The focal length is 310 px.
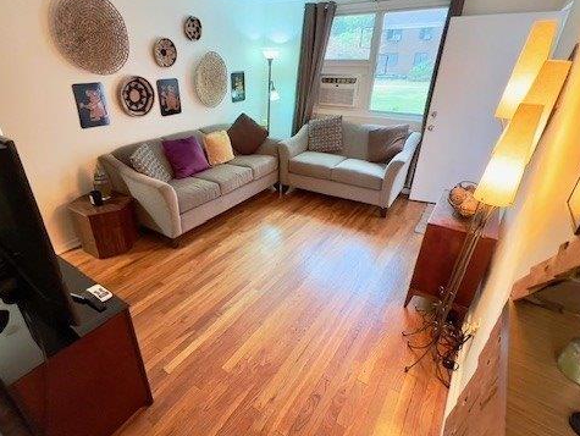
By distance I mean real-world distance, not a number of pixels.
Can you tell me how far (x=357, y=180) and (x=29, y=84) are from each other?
298 centimetres

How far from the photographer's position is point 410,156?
11.6ft

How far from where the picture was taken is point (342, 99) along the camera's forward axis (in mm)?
4144

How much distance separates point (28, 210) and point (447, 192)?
92.9 inches

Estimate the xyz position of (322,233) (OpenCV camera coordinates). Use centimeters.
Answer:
(29, 16, 305)

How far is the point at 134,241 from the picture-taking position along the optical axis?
2.66m

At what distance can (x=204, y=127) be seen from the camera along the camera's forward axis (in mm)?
3613

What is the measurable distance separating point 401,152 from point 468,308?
1954 mm

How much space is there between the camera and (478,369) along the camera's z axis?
1030mm

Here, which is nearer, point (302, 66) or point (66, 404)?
point (66, 404)

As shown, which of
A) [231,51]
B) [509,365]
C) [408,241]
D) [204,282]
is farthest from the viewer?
[231,51]

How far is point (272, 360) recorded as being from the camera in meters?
1.72

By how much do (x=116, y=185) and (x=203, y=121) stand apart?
1427mm

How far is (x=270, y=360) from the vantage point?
1.72 metres

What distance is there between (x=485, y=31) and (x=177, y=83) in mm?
3017

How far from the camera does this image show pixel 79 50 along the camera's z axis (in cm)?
231

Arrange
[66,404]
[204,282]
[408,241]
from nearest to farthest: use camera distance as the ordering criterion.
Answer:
1. [66,404]
2. [204,282]
3. [408,241]

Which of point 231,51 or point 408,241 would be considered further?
point 231,51

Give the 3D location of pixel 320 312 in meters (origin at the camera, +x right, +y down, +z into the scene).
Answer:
(0.19, 0.63, 2.09)

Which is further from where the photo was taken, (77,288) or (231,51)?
(231,51)

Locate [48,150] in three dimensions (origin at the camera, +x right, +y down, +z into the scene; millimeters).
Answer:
(-1959, -542, 2277)

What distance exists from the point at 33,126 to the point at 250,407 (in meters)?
2.51

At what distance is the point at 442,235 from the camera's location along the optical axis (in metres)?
1.89
